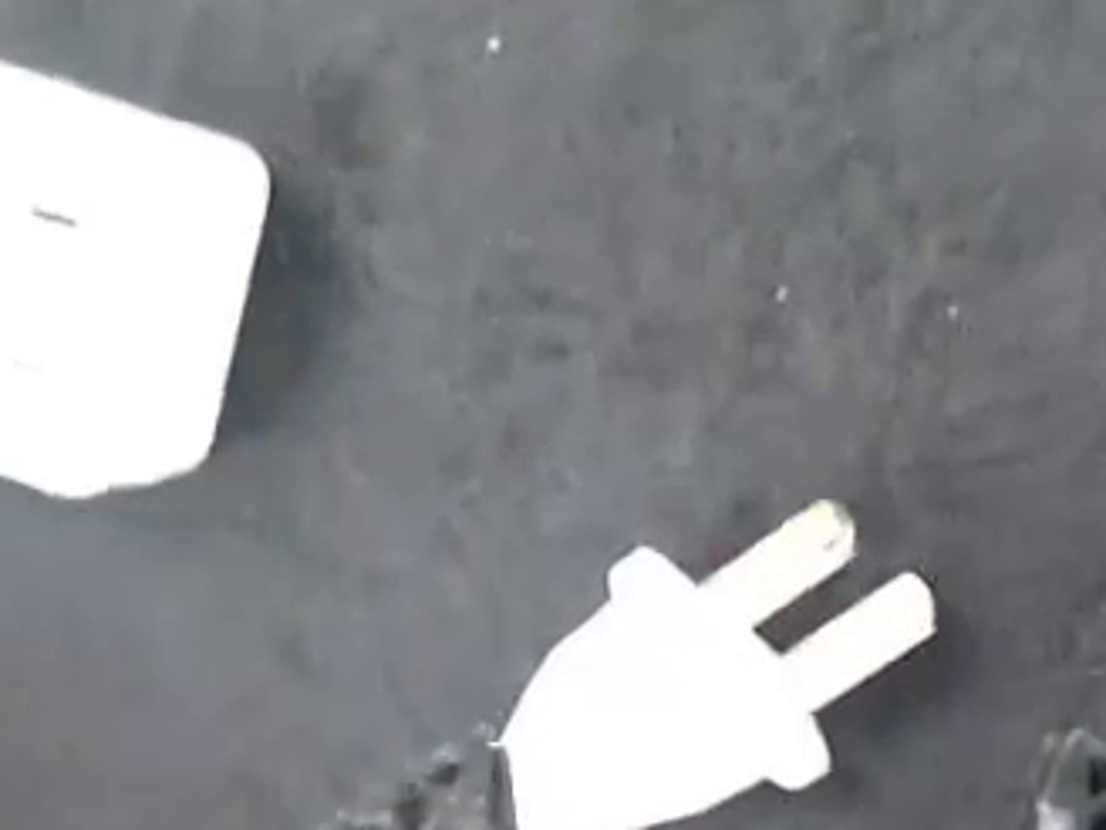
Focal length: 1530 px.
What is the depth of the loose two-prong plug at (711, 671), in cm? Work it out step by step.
True size ~ 2.0 cm
Opposite edges: (686, 574), (744, 792)
Size in pixels = sqrt((744 - 686)**2 + (792 - 574)**2) = 226 px
Distance from the camera = focal length * true size / size in pixels = 1530 * 2.0 / 226 = 13.5 cm
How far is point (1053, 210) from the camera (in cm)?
12.9
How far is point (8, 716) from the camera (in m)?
0.15
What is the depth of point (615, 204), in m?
0.13
